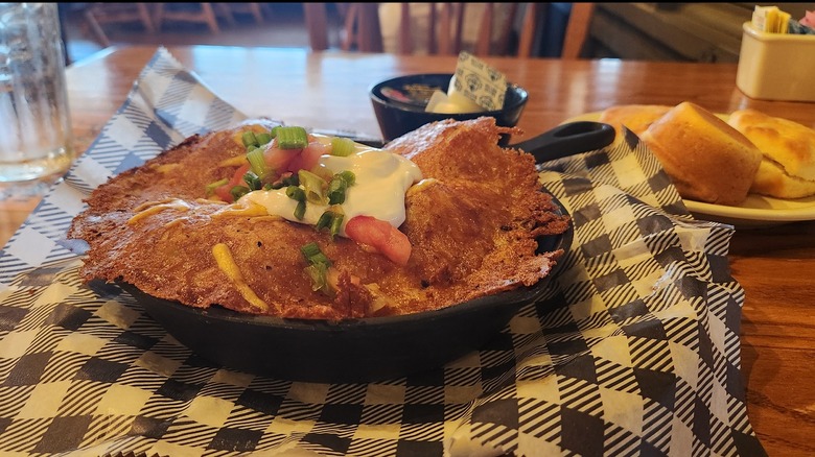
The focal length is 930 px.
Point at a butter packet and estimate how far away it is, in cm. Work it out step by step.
Location: (471, 88)
Edge pixels: (425, 109), (505, 75)
Size in the image = √((505 - 425)² + (109 - 75)²) = 87 px
Real size ≈ 5.3 cm
Distance from the camera = focal length · real size / size in the image = 930 · 5.3 / 87 = 56.7 cm
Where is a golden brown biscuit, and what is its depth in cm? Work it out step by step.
Location: (703, 154)
Edge pixels: (657, 120), (749, 188)
Size in the image = √((749 - 657)² + (188 - 120)²) = 114 px
Real size ≈ 6.0 cm
Distance from the camera = focal length · real size / size in the image = 930 · 6.0 / 114 = 48.9 cm
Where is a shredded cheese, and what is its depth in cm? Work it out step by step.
Location: (236, 275)
Edge pixels: (214, 245), (261, 310)
Size in the image = √((261 - 214)² + (310 - 245)²) = 80 px
Real size ≈ 3.0 cm
Distance from the camera = focal length · real size / size in the image = 930 · 3.0 / 80 = 34.9 cm
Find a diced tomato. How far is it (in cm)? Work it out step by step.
Location: (380, 238)
Edge pixels: (348, 221), (410, 254)
Size in the image = √((410 - 348)² + (254 - 221)²) = 70 px
Real size ≈ 2.7 cm
Distance from the camera = focal length · real size / size in the image = 930 · 2.7 / 70 = 35.9 cm
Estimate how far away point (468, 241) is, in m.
0.38
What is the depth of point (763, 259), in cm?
46.5
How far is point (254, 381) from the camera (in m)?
0.38
